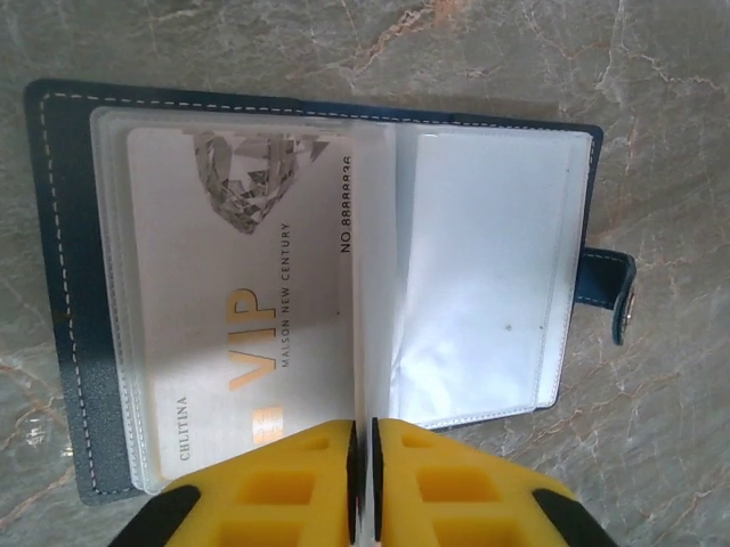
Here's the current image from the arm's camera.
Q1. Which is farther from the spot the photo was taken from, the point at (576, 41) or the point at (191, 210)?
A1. The point at (576, 41).

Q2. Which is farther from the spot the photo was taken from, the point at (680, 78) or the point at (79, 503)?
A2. The point at (680, 78).

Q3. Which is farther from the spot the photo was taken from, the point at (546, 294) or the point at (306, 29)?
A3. The point at (546, 294).

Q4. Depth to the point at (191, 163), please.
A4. About 3.9 inches.

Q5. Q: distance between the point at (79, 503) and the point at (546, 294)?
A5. About 6.0 inches.

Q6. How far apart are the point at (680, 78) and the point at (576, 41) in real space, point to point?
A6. About 2.0 inches.

